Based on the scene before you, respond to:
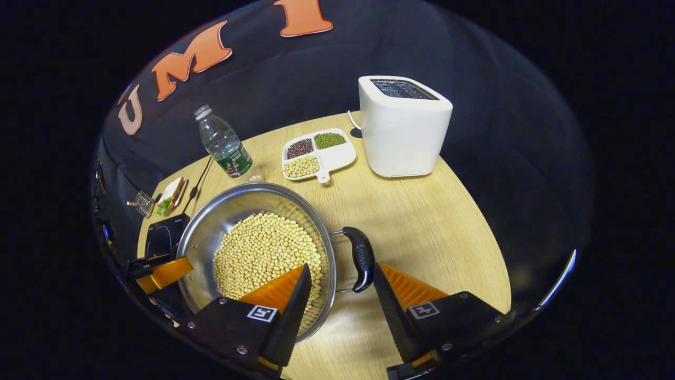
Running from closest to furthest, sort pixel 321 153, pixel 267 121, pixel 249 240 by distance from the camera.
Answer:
pixel 249 240 → pixel 321 153 → pixel 267 121

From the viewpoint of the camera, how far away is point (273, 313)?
0.218 feet

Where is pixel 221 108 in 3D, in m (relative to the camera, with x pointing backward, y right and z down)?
(-0.403, -0.374, -0.373)

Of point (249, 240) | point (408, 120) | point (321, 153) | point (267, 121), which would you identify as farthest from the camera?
point (267, 121)

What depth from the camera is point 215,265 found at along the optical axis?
0.221 metres

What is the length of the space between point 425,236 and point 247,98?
2.058 feet

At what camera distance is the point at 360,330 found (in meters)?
0.153

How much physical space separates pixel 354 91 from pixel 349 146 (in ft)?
1.040

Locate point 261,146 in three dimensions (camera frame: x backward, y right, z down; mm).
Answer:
(-444, -203, -196)

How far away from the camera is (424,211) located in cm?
23.3

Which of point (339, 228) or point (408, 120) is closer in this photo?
point (408, 120)

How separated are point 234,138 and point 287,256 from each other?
0.230 m

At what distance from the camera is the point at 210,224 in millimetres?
229

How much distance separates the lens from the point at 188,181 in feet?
1.445

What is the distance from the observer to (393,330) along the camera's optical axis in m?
0.072

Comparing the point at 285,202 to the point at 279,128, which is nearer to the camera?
the point at 285,202

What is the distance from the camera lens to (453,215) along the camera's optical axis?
0.219 m

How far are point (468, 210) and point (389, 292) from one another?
8.97 inches

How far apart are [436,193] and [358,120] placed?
333 millimetres

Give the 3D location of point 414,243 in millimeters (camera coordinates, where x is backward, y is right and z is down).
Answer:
(-207, 108, 56)

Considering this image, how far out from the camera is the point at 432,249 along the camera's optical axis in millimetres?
196

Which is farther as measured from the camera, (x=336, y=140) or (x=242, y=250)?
(x=336, y=140)

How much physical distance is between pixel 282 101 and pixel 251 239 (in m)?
0.487
